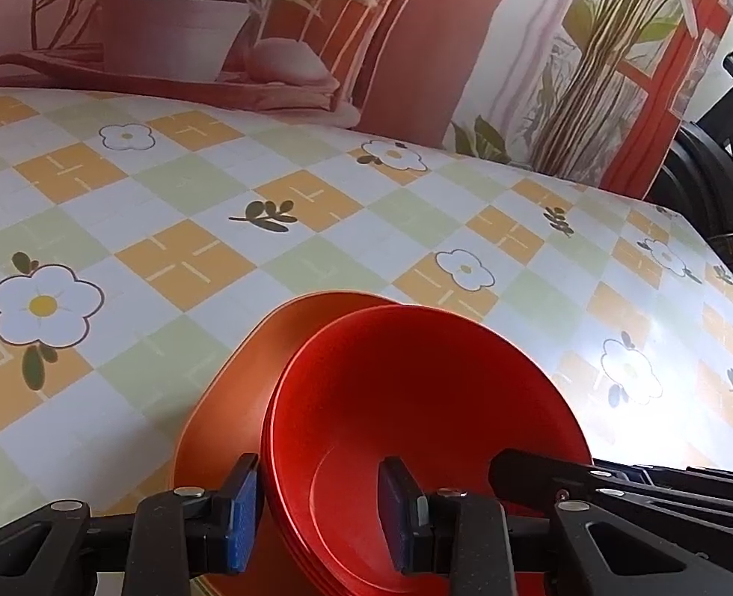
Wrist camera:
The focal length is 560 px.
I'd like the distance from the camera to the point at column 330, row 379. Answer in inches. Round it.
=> 7 inches
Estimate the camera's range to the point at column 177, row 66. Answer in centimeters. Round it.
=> 48 centimeters
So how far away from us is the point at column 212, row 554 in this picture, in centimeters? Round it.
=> 9 centimeters
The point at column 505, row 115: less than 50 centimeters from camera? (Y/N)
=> N
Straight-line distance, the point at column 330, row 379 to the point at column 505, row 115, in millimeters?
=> 572 millimeters
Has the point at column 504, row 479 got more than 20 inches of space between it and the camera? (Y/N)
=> N
